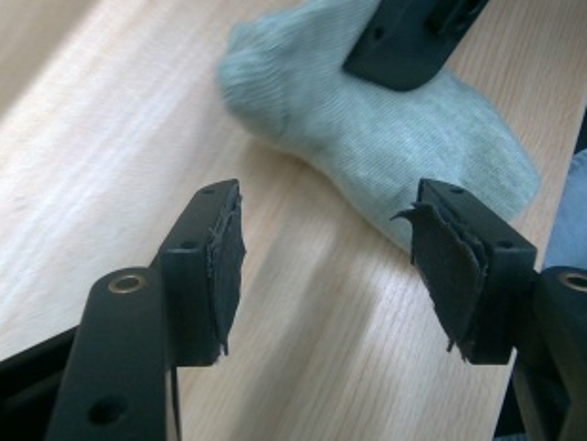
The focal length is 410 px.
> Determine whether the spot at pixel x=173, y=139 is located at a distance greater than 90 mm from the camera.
Yes.
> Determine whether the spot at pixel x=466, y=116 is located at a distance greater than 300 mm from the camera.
No.
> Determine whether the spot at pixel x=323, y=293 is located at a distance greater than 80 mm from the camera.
Yes.
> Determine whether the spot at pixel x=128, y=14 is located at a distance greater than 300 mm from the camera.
No.
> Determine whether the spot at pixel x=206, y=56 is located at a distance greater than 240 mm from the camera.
No.
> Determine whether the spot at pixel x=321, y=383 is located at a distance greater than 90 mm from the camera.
Yes.
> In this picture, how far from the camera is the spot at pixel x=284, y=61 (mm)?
Around 109 mm.
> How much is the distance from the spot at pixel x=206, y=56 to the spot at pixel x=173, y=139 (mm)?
Around 33 mm.
